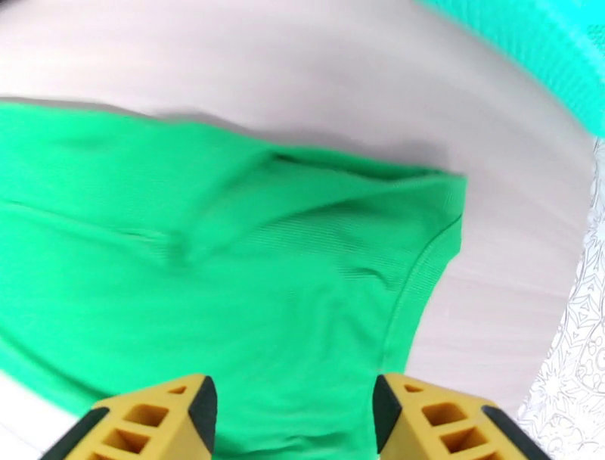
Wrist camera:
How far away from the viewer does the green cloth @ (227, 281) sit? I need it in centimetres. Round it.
19
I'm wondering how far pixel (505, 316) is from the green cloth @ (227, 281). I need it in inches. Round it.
9
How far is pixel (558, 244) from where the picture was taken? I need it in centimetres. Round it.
23
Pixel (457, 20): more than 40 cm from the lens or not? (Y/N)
N
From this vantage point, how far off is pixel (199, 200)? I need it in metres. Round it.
0.18
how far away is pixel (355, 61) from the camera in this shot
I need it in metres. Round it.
0.18
